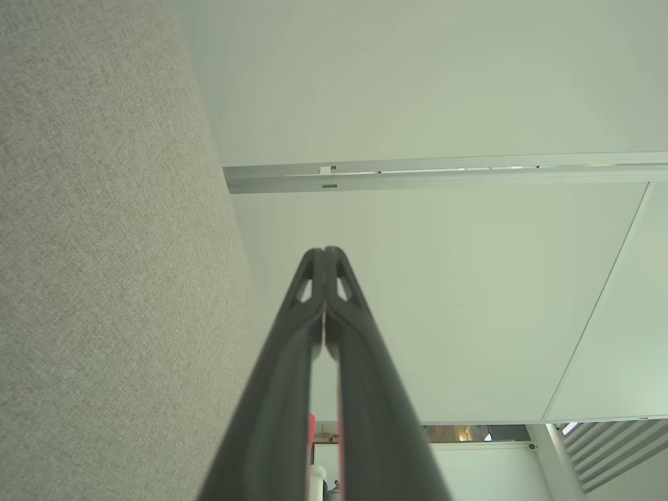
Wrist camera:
Question: Of the spot at (473, 273) and the spot at (113, 173), which has the smaller depth?
Answer: the spot at (113, 173)

Question: Of the spot at (584, 281) and the spot at (627, 131), which sits deeper in the scene?
Answer: the spot at (584, 281)

Question: Is the spot at (497, 307) in excess of 500 mm from the lens?
Answer: yes

